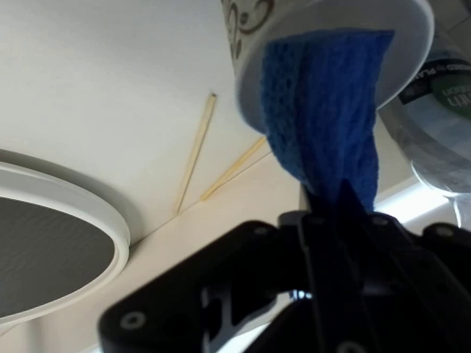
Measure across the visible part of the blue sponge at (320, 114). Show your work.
Real span ≈ 4.4 cm
Edge pixels: (261, 108), (375, 120)
Apparent span = √((375 - 261)² + (120 - 108)²) = 115 px
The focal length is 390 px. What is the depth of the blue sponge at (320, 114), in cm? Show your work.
Distance = focal length × real span / apparent span = 390 × 4.4 / 115 = 14.9 cm
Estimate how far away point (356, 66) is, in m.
0.14
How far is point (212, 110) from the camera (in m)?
0.34
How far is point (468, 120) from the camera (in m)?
0.25
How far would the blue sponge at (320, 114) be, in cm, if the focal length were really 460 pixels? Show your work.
Distance = focal length × real span / apparent span = 460 × 4.4 / 115 = 17.6 cm
